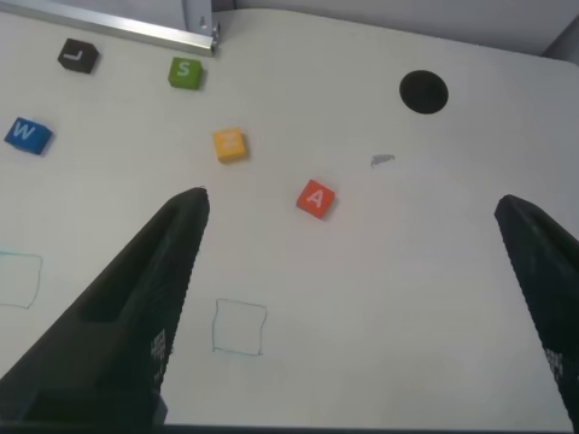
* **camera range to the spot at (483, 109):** 17.8 inches
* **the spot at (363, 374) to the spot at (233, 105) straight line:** 12.6 inches
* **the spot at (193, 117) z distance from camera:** 17.5 inches
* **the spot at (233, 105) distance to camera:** 17.7 inches
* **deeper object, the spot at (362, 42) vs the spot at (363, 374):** the spot at (362, 42)
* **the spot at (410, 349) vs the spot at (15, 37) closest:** the spot at (410, 349)
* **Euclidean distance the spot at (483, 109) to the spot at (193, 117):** 13.3 inches
